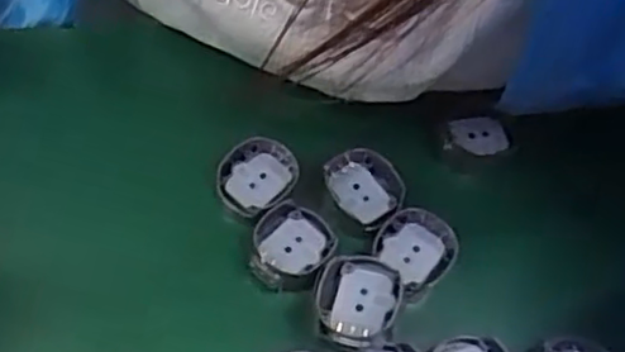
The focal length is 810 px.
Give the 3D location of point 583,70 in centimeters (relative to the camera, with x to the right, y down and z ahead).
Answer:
(8.0, -3.2, 25.2)

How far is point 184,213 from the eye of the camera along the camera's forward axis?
31.1 centimetres

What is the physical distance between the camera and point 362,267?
0.258 m

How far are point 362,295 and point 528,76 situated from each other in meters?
0.084

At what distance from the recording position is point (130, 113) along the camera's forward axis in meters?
0.320

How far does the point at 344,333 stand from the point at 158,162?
0.111m

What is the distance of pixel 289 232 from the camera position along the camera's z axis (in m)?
0.274

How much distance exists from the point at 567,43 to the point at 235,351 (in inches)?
5.74

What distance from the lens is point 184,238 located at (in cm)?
30.6

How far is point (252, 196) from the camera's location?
279 millimetres

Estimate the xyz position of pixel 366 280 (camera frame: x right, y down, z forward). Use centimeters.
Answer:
(1.6, 3.2, 25.6)

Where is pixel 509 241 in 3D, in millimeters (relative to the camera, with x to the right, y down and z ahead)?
(68, 23, 299)

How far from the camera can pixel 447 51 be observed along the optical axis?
0.848 feet

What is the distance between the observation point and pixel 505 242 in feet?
0.980

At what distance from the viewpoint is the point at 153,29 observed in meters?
0.324
